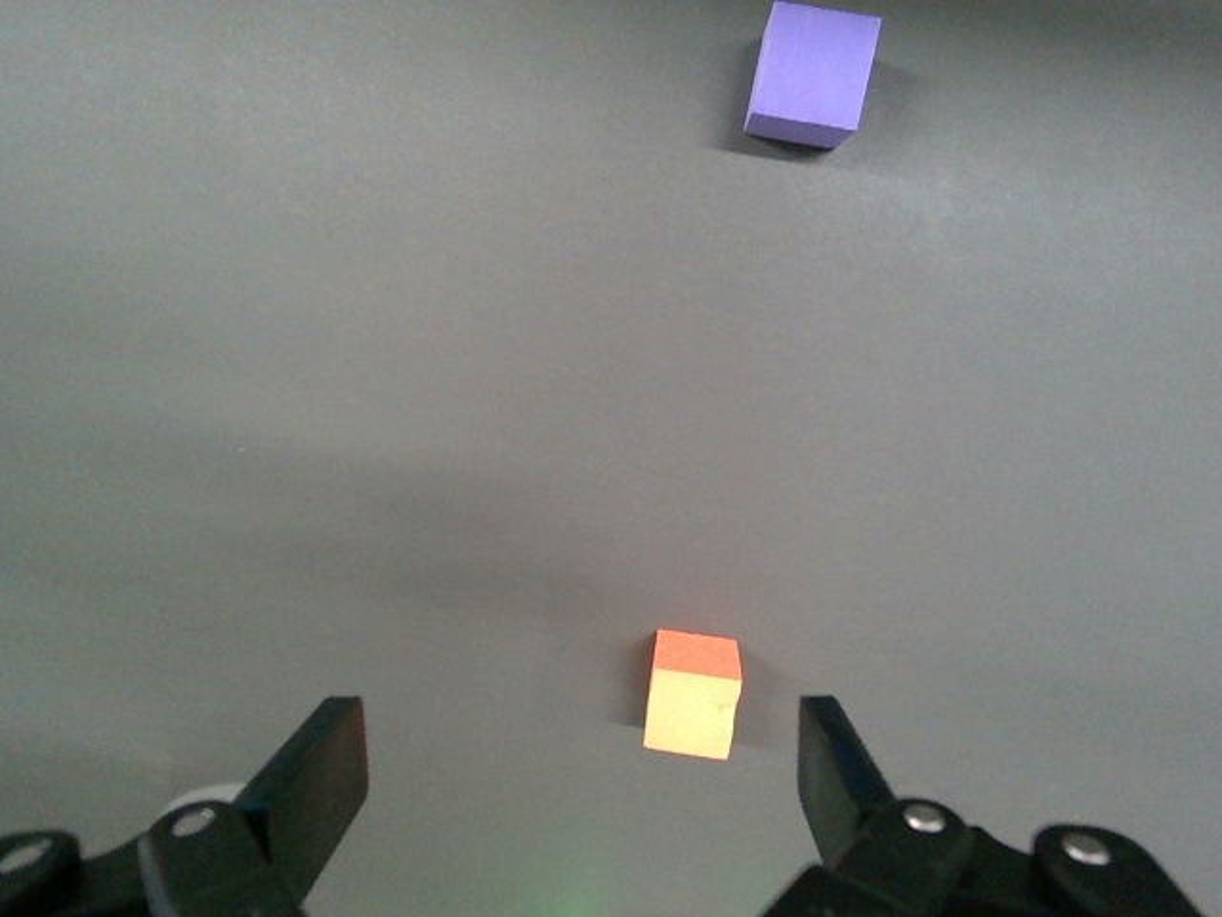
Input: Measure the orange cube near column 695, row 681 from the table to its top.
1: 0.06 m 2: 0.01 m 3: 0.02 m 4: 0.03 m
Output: 1
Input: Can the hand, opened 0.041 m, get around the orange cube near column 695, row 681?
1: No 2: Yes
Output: 1
